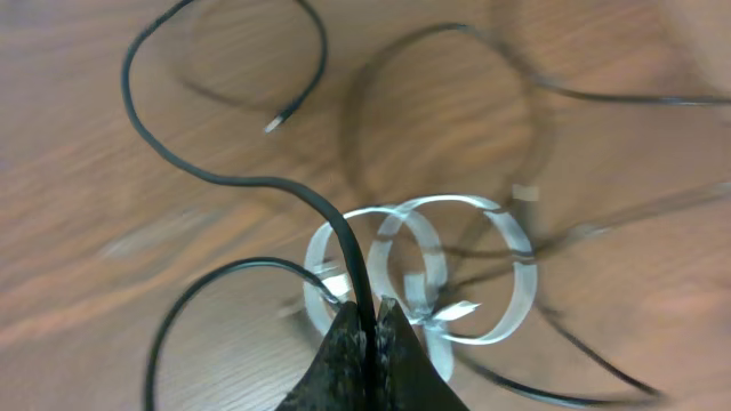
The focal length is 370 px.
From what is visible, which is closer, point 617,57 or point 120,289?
point 120,289

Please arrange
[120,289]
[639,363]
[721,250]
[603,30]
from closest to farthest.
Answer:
[120,289] < [639,363] < [721,250] < [603,30]

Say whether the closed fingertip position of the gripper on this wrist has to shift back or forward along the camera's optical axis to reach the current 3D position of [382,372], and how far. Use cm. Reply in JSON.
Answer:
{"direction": "back", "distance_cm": 2.8}

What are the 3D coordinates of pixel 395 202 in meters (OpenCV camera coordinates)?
(0.027, -0.001, 0.301)

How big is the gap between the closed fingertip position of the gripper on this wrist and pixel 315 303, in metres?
0.20

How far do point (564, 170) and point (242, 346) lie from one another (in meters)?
0.30

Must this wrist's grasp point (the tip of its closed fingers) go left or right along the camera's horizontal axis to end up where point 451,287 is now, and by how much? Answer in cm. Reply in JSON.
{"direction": "right", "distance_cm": 7.1}

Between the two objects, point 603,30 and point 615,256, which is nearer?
point 615,256

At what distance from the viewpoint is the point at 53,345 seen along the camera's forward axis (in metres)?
0.26

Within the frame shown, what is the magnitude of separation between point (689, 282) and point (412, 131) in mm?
266

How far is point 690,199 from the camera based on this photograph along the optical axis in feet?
1.06

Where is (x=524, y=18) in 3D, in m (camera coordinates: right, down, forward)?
(0.151, -0.172, 0.342)

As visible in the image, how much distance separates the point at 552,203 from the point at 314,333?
0.729ft

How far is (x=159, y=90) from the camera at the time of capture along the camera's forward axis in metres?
0.30

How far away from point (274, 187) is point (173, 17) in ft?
0.57

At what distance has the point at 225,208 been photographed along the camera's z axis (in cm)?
28.9

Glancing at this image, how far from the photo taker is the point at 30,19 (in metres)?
0.30

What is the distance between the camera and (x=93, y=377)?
0.26 metres

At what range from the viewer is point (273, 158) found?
29.9 centimetres

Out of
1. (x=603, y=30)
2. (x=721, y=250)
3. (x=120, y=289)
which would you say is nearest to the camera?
(x=120, y=289)

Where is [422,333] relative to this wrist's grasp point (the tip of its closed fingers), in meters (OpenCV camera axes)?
(0.046, 0.065, 0.190)

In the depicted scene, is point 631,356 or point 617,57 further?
point 617,57

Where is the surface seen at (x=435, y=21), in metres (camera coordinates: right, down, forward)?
(0.067, -0.166, 0.334)

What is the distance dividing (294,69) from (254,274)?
0.569 feet

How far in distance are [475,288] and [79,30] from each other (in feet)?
1.27

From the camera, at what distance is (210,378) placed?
267mm

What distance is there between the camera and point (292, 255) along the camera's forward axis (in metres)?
0.29
